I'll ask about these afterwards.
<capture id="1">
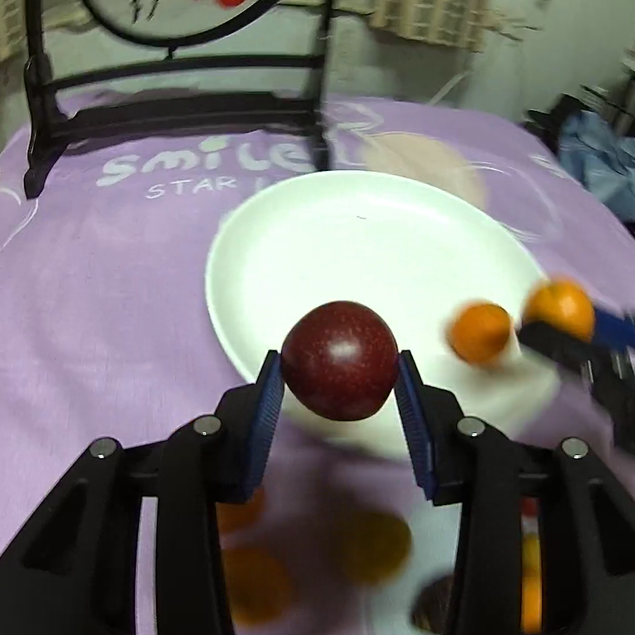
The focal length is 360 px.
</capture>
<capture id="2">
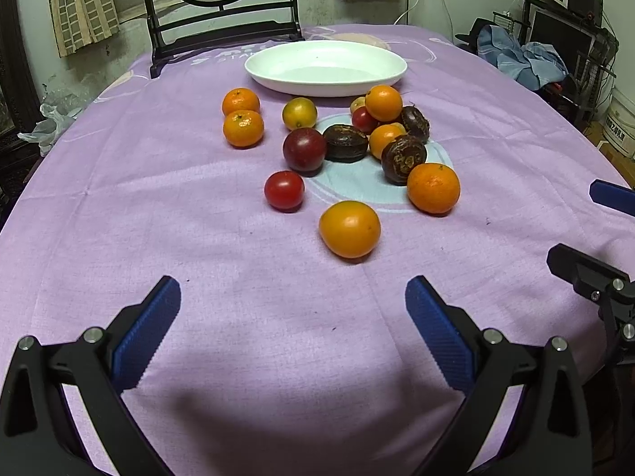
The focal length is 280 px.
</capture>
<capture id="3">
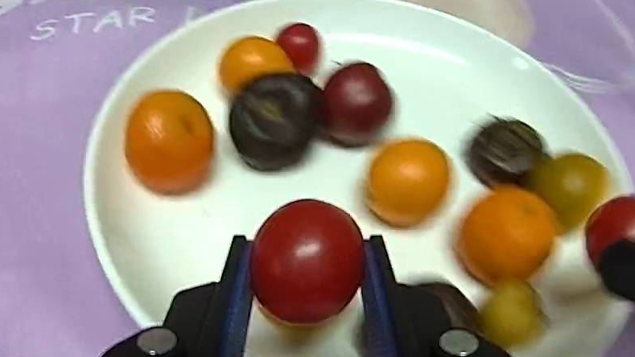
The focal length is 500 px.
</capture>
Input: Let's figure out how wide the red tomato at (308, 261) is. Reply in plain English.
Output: The real width of the red tomato at (308, 261) is roughly 2.6 centimeters.
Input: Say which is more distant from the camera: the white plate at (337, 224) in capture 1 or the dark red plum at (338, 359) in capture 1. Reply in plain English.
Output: Of the white plate at (337, 224) in capture 1 and the dark red plum at (338, 359) in capture 1, the more distant from the viewpoint is the white plate.
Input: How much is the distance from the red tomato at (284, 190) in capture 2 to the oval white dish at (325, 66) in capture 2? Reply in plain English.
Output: Straight-line distance, the red tomato at (284, 190) in capture 2 to the oval white dish at (325, 66) in capture 2: 33.3 centimeters.
